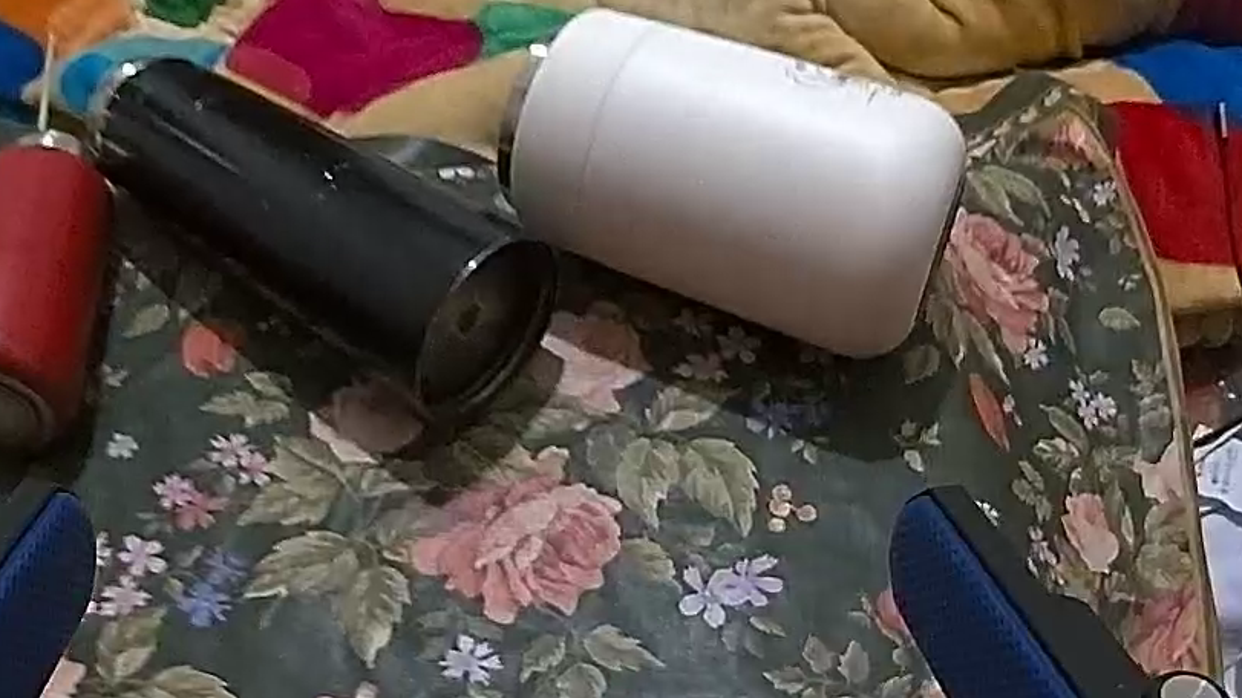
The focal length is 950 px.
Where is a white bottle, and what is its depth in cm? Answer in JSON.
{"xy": [781, 190], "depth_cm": 24.9}
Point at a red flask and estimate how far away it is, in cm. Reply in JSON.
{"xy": [6, 334], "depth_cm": 26.4}
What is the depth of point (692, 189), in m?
0.263
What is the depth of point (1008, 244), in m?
0.344
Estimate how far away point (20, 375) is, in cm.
26.1
